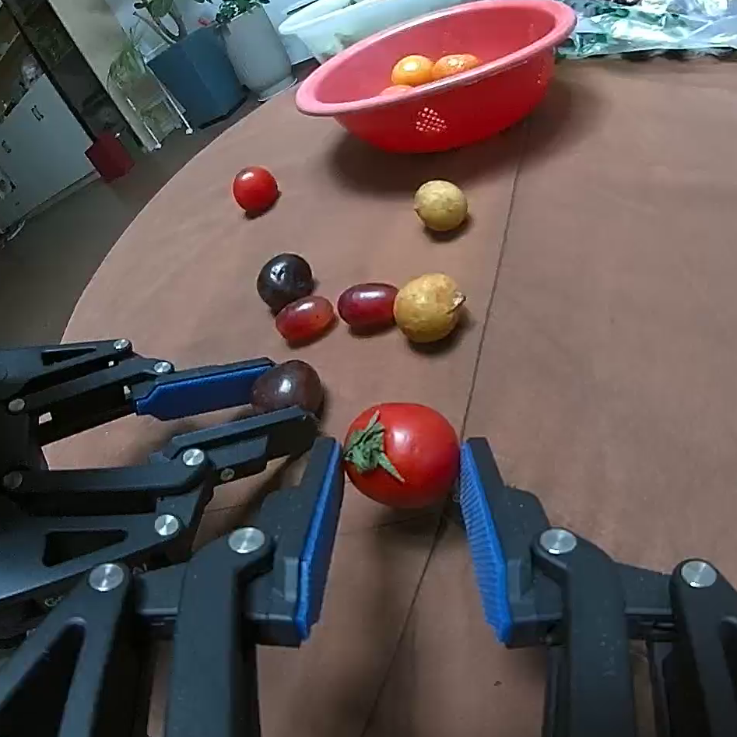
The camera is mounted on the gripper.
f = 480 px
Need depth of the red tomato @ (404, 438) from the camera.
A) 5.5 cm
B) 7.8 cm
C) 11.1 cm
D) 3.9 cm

C)

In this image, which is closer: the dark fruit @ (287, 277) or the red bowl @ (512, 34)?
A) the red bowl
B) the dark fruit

B)

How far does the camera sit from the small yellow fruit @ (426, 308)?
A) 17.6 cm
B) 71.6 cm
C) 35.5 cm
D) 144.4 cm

A)

